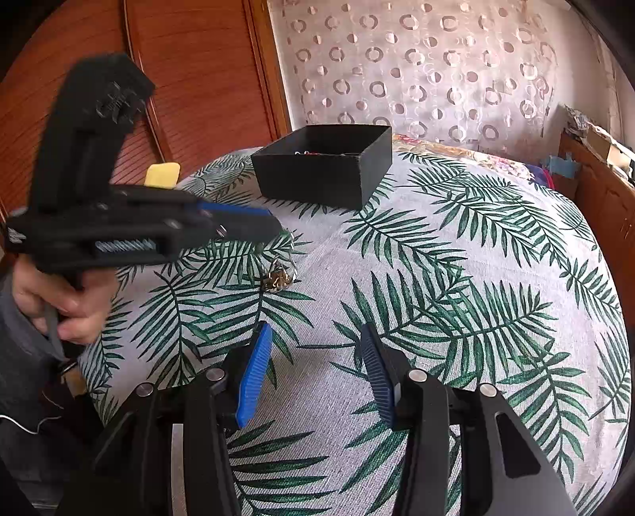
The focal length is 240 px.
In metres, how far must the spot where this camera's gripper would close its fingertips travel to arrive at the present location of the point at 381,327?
0.040

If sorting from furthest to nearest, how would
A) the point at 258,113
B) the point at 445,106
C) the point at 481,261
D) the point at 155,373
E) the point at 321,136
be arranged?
1. the point at 445,106
2. the point at 258,113
3. the point at 321,136
4. the point at 481,261
5. the point at 155,373

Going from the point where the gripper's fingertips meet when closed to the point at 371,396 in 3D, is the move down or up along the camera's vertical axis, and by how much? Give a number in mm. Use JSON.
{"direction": "down", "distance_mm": 30}

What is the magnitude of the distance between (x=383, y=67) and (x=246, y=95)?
1.201m

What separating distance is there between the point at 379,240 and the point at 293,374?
0.409 feet

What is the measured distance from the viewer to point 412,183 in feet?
0.846

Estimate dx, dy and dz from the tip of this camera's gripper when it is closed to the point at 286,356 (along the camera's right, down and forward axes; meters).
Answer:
(-0.019, 0.016, 0.008)

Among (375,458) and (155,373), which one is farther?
(155,373)

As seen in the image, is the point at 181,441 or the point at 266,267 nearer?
the point at 181,441

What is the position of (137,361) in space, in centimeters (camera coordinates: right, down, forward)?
(-14.1, 7.4, 14.4)

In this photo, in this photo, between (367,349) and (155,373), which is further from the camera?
(155,373)

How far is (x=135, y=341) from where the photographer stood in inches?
6.19

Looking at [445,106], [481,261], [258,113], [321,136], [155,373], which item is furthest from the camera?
[445,106]

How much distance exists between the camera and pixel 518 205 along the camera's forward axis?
20.4 cm

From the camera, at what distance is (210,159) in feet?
3.209

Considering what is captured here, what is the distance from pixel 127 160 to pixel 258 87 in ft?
2.692

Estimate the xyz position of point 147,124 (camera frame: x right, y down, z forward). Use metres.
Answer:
(-0.659, -0.562, 0.660)

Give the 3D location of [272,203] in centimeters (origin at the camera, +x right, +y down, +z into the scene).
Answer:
(-5.1, -7.4, 27.3)

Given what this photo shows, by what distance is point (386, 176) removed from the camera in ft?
0.919

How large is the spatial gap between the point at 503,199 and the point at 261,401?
30.7cm

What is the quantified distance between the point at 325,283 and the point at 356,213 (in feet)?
0.296

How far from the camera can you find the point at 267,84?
1.079m

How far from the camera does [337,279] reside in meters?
0.175

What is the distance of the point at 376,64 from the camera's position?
140.7 centimetres

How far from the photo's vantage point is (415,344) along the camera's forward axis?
12.8 centimetres

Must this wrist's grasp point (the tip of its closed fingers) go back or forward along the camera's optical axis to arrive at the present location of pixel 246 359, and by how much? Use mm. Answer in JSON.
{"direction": "back", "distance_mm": 47}
